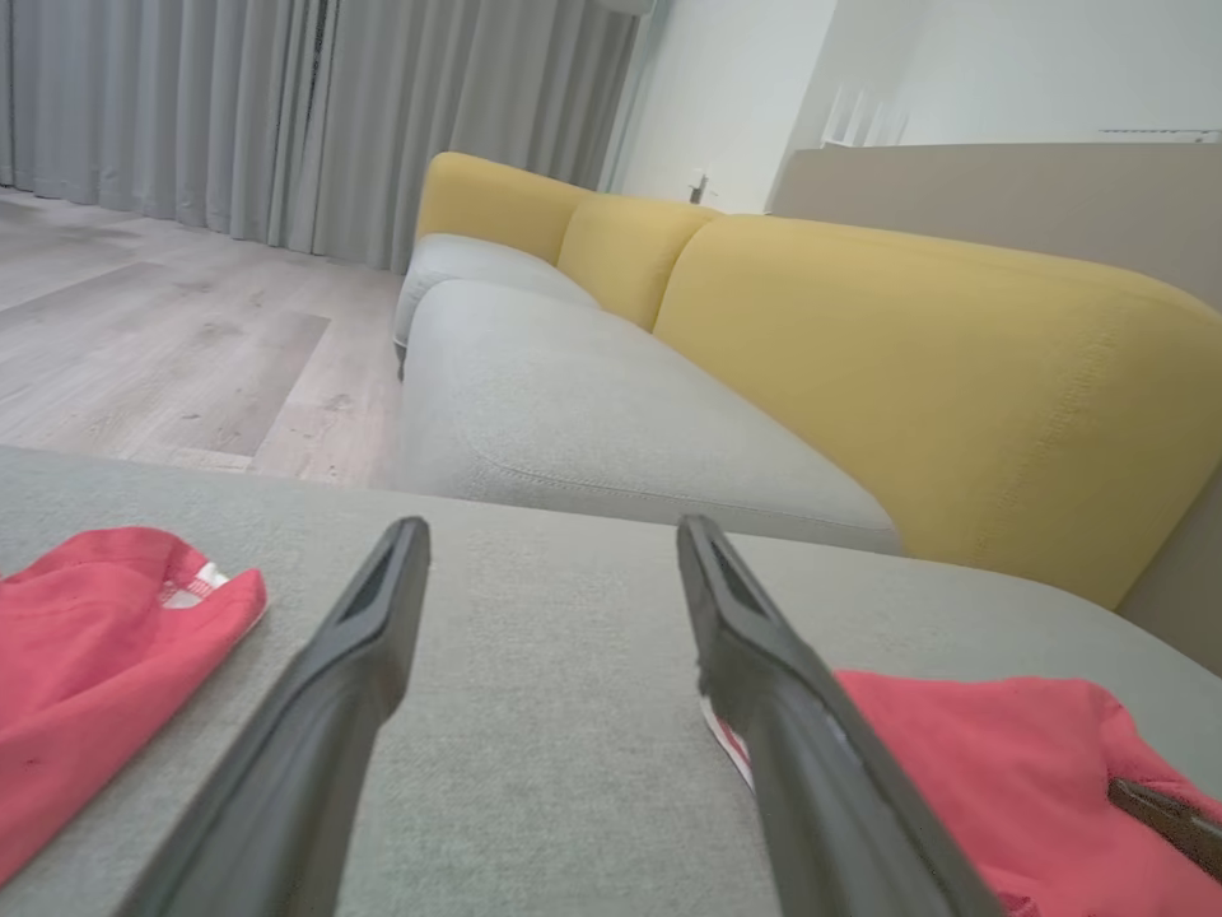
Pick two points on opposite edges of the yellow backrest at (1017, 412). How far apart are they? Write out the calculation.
Physical span: about 110.0 cm
Opposite edges: (658, 317), (1214, 465)
Apparent span = sqrt((1214 - 658)^2 + (465 - 317)^2) = 575 px
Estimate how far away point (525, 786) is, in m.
0.208
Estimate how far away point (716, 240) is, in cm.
143.7
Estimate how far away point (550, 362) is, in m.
0.850
